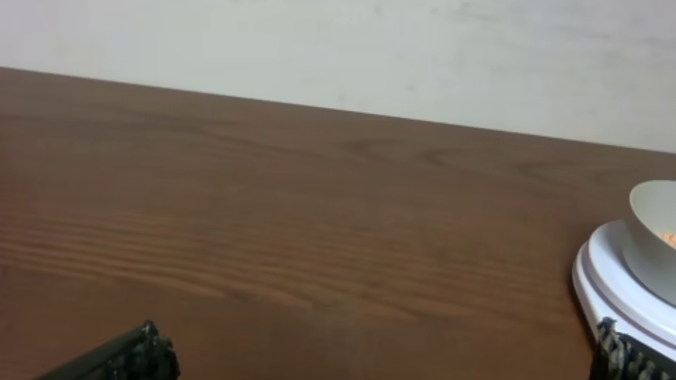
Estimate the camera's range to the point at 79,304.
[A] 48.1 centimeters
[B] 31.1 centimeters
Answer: B
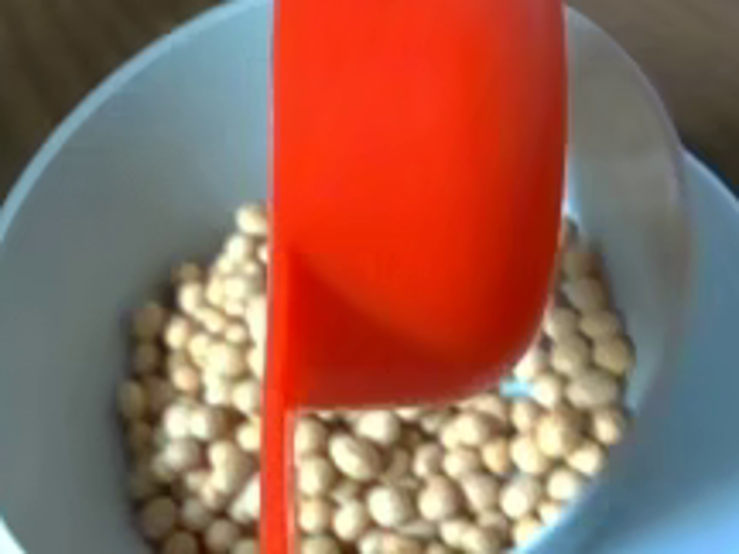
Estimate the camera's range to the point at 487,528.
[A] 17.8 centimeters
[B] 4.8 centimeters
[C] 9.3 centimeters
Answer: A
